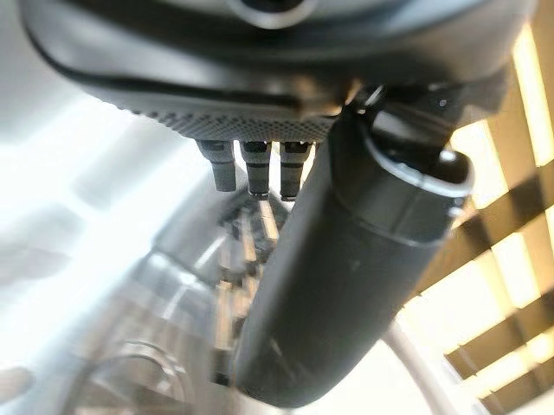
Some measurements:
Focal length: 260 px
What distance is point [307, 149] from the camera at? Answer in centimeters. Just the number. 12.1
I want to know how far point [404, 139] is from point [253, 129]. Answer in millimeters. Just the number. 39
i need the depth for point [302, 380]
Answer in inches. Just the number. 2.8
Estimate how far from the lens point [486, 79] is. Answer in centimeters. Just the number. 4.7
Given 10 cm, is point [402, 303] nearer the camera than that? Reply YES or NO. YES.
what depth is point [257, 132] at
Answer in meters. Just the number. 0.073
